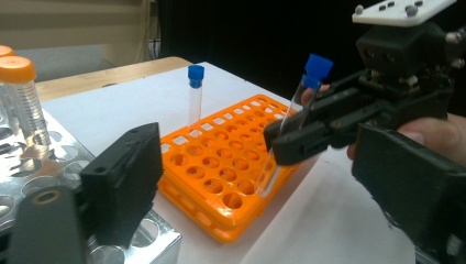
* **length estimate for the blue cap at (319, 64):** 2 centimeters.
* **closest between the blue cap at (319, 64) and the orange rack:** The blue cap.
